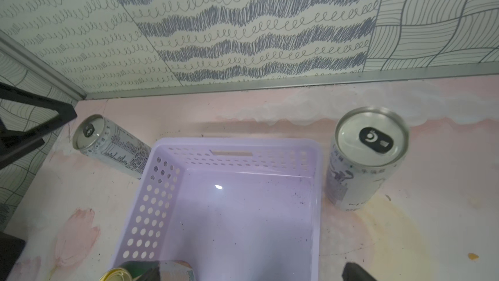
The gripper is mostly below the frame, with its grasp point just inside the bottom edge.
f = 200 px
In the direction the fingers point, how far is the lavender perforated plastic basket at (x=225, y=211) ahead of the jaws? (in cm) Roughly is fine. 19
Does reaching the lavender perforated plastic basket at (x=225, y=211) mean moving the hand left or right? left
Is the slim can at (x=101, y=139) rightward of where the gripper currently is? no
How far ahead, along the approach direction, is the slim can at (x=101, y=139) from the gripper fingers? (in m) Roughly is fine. 0.18
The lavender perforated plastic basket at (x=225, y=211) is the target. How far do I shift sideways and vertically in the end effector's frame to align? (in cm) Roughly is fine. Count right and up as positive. -4, -12
